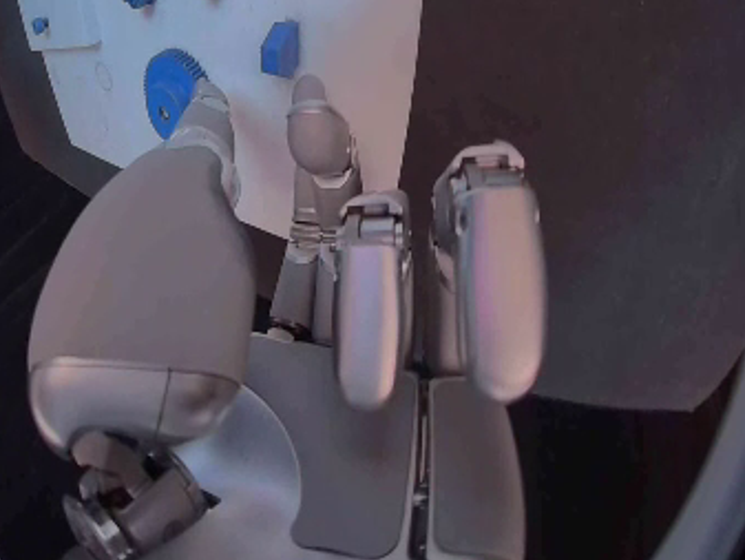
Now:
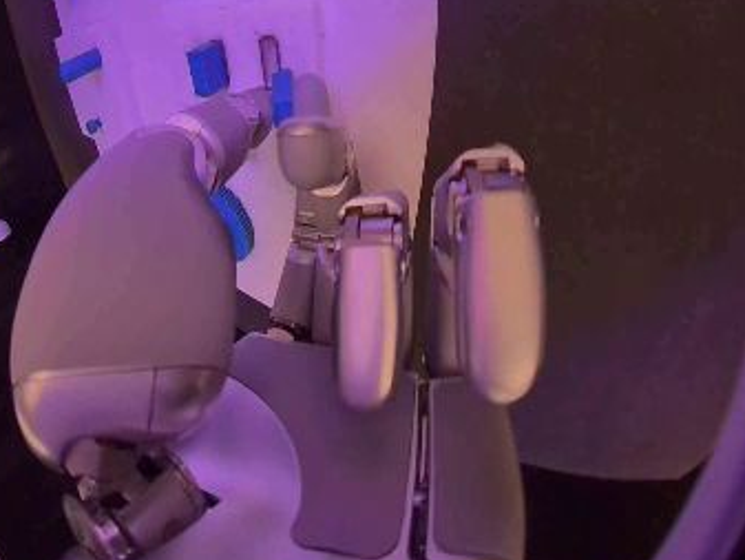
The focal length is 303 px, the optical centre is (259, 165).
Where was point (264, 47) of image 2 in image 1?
out of view
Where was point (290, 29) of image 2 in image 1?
out of view
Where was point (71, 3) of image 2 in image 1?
out of view
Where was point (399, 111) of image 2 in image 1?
out of view
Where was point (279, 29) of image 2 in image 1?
out of view
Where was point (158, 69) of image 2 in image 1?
out of view
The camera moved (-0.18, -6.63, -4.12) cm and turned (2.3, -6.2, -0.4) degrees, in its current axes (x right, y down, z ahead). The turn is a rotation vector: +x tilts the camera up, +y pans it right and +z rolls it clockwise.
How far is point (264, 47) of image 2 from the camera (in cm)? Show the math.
Same point in image 1: out of view, so can't triangulate
Depth ≈ 15.1 cm
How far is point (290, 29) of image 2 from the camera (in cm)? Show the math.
Same point in image 1: out of view, so can't triangulate
Depth ≈ 14.1 cm
